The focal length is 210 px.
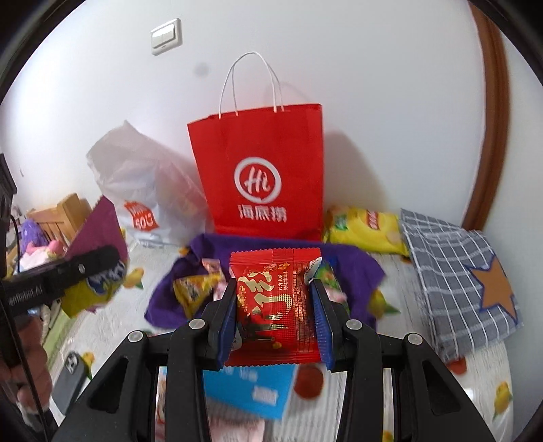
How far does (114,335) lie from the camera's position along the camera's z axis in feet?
0.87

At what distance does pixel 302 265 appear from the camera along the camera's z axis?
108mm

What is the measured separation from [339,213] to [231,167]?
0.24 metres

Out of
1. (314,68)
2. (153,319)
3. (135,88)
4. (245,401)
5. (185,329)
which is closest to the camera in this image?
(185,329)

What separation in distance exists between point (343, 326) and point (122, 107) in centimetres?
68.0

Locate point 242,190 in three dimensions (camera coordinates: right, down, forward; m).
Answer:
(-0.059, -0.072, 0.364)

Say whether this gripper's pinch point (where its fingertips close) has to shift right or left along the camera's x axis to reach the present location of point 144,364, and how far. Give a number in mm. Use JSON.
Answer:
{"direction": "left", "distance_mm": 47}

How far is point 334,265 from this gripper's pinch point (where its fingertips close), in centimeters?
25.9

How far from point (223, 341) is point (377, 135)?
45.5 centimetres

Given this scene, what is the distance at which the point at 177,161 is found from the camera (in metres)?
0.47

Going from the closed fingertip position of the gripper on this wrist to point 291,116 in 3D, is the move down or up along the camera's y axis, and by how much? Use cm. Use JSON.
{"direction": "up", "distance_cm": 19.8}

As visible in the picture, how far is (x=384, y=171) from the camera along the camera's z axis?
1.359 ft

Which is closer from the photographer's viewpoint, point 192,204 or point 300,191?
point 300,191

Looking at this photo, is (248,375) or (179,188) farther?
(179,188)

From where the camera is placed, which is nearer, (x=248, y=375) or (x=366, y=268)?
(x=248, y=375)

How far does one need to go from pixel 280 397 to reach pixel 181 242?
1.265ft

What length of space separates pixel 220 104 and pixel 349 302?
16.89 inches

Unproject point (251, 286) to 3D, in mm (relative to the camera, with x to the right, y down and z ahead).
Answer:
(-12, 27, 101)

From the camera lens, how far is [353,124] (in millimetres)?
371

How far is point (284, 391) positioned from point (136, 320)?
0.30 metres

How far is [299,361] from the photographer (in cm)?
8.7

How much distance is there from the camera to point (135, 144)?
31.5 cm

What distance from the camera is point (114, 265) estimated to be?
13.0 centimetres

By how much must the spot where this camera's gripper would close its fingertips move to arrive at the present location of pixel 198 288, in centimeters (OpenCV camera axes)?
(-12.5, 5.4, 17.9)

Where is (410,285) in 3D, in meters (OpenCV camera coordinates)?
(0.247, 0.099, 0.316)

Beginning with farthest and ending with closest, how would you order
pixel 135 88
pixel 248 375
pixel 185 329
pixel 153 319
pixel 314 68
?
pixel 135 88
pixel 314 68
pixel 153 319
pixel 248 375
pixel 185 329

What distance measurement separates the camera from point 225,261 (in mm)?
408
